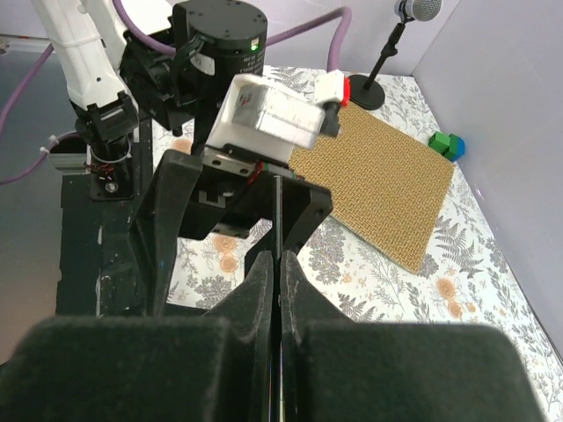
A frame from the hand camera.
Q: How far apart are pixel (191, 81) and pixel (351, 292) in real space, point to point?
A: They're about 461 millimetres apart.
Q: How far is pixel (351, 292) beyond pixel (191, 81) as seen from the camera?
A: Roughly 346 millimetres.
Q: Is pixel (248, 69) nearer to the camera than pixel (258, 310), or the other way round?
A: Pixel (258, 310) is closest.
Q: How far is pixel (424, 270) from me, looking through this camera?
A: The camera is 666 millimetres from pixel (424, 270).
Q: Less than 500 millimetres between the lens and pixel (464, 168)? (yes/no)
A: No.
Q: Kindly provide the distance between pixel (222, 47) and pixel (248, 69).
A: Close to 24 millimetres.
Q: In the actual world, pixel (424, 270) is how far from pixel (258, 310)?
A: About 652 millimetres apart.
